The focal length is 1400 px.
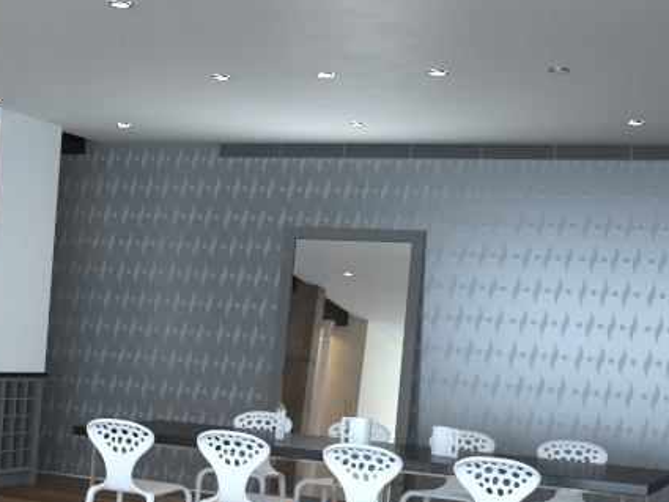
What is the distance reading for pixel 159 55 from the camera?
836 cm

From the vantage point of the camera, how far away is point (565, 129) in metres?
10.4

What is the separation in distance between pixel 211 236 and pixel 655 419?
391 centimetres

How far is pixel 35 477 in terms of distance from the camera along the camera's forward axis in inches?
449

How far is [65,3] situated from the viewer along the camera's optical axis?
7126 millimetres

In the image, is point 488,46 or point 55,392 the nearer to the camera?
point 488,46

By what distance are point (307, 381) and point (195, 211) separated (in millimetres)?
1821

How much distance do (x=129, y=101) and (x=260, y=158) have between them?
2.02 metres

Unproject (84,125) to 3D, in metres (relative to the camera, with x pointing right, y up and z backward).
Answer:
(-2.06, 1.04, -11.37)

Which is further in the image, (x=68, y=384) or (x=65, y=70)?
(x=68, y=384)

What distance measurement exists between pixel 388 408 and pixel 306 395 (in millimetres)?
698

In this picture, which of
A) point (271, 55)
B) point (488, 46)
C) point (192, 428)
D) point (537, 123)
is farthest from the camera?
point (537, 123)

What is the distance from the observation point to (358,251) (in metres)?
11.5

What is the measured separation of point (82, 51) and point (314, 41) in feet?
4.94

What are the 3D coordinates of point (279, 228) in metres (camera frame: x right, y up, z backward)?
(-0.47, 0.18, -11.76)

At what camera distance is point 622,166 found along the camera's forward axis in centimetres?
1086

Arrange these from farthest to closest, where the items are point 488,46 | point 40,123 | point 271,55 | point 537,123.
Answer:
point 40,123, point 537,123, point 271,55, point 488,46

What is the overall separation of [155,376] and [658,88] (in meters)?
5.28

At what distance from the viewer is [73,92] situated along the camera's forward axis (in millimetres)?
9794

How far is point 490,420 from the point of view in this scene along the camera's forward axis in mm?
11036

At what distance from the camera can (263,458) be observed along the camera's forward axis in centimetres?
749

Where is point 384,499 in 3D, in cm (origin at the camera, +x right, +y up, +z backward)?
(31, -157, -888)

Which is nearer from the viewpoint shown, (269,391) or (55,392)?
(269,391)
